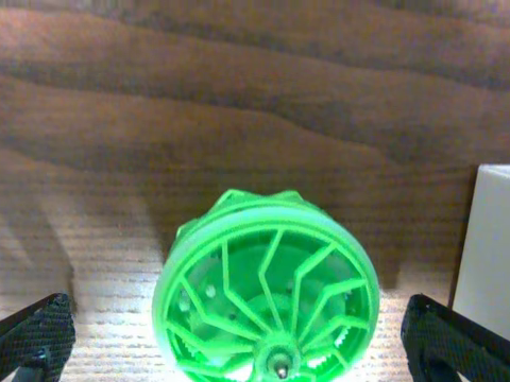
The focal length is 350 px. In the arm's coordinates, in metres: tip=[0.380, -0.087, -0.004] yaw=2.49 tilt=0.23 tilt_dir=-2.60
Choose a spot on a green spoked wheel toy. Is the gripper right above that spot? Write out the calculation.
Green spoked wheel toy: pixel (268, 287)
Spot straight below the gripper: (229, 313)
Gap right in the picture: about 0.007 m
Gap up in the picture: about 0.015 m
Picture right, in the arm's axes = (cos(yaw), sin(yaw)) = (cos(2.49), sin(2.49)) = (-0.795, 0.606)
Picture up, in the arm's axes = (-sin(yaw), cos(yaw)) = (-0.606, -0.795)
Move = gap right * picture right + gap up * picture up = 0.007 * (-0.795, 0.606) + 0.015 * (-0.606, -0.795) = (-0.015, -0.008) m
Target = tip + move = (0.380, -0.087) + (-0.015, -0.008) = (0.365, -0.095) m
Distance to move = sqrt((-0.015)^2 + (-0.008)^2) = 0.017 m
Lined up (within 0.02 m)? 0.017 < 0.02, so yes
